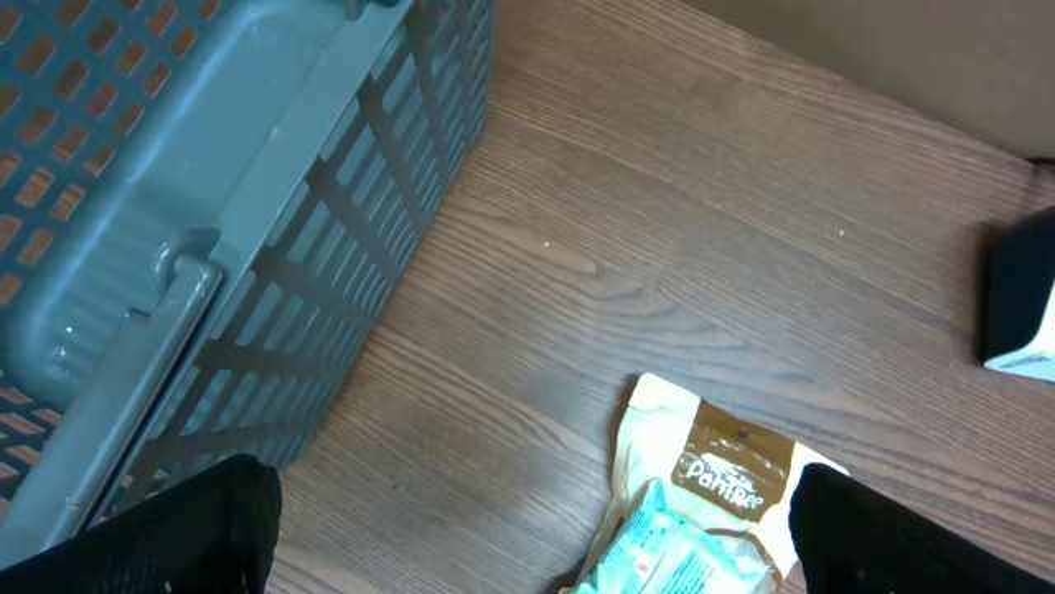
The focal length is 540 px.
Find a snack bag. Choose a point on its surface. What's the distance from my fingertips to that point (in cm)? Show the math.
Where the fingertips would meet: at (524, 487), depth ≈ 9.5 cm
Snack bag: at (709, 469), depth ≈ 35.1 cm
Forward = object depth - fingertip depth = 35.1 - 9.5 = 25.6 cm
Right of the fingertips ≈ 11.9 cm
Down from the fingertips ≈ 7.9 cm
Straight-line distance = √(forward² + right² + down²) = √(25.6² + 11.9² + 7.9²) = 29.3 cm
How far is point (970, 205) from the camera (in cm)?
43.7
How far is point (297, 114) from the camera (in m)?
0.17
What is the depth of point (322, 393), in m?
0.33
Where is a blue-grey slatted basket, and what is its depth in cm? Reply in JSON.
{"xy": [239, 132], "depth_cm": 42.0}
